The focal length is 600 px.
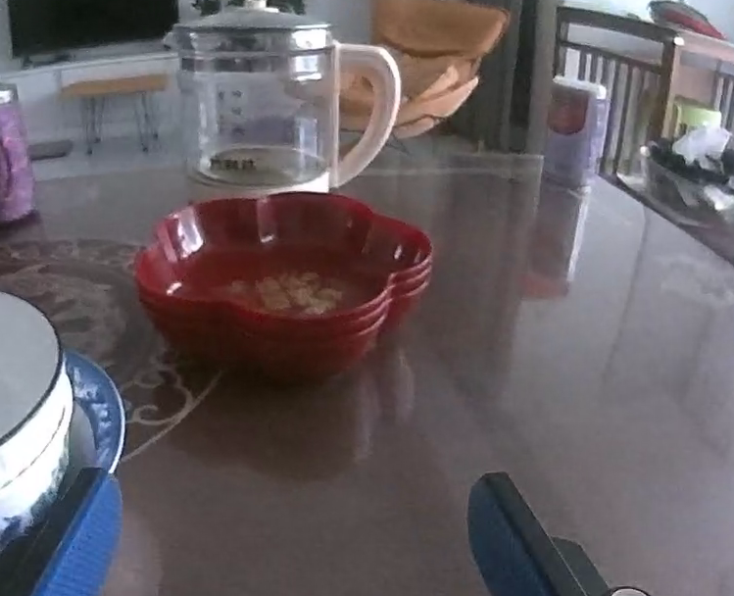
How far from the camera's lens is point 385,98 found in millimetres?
562

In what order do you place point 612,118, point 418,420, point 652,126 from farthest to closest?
1. point 612,118
2. point 652,126
3. point 418,420

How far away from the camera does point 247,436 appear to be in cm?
29.3

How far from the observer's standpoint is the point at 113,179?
2.088 feet

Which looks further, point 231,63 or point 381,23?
point 381,23

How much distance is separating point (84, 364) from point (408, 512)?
0.533 ft

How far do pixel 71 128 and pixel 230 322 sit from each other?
2.784m

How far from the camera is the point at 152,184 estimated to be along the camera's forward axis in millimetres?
621

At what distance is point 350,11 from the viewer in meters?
2.869

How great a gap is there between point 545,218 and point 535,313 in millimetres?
197

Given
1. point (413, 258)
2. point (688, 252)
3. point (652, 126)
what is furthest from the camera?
point (652, 126)

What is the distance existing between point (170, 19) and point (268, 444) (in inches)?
113.10

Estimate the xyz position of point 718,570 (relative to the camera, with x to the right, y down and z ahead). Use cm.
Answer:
(16.7, 12.1, 22.4)

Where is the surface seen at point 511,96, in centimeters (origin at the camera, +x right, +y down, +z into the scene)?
(64.9, -88.1, 251.6)

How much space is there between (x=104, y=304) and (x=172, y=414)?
0.452 feet

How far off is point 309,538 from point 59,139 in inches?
114.28

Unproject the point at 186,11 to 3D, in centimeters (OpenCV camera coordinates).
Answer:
(-84.3, -141.8, 263.5)

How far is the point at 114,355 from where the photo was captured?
345mm

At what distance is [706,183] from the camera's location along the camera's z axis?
0.814m

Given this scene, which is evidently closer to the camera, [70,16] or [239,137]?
[239,137]

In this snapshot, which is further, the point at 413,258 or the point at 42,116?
the point at 42,116

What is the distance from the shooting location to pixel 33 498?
17.6cm

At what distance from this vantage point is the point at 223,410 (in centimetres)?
30.9
